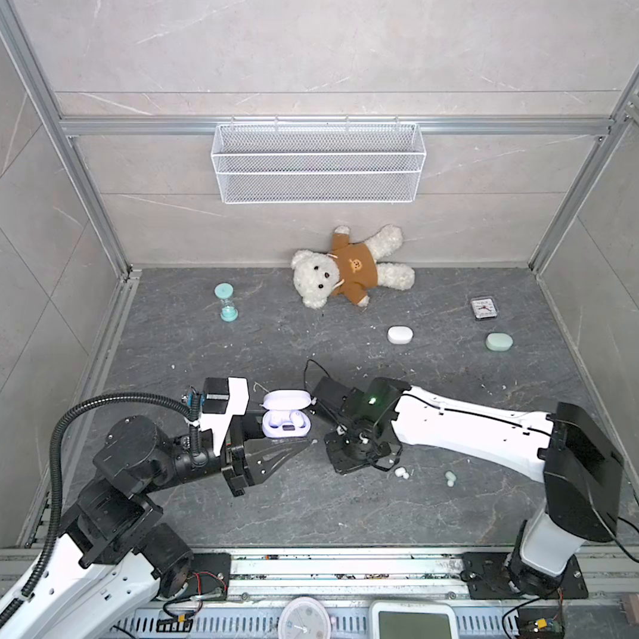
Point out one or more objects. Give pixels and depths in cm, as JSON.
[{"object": "white teddy bear brown shirt", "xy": [350, 269], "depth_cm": 112.6}, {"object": "white earbud charging case", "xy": [397, 334], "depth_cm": 106.4}, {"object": "small square clock", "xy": [483, 307], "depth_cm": 111.1}, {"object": "green earbud charging case", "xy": [496, 341], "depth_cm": 105.6}, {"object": "white digital scale", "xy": [408, 619], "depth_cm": 67.6}, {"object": "white wire mesh basket", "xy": [372, 165], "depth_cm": 90.9}]
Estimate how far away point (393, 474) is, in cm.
86.2
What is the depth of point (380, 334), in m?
1.087
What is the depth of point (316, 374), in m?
1.009
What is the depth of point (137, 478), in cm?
47.3
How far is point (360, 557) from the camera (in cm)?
78.3
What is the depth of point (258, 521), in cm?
81.3
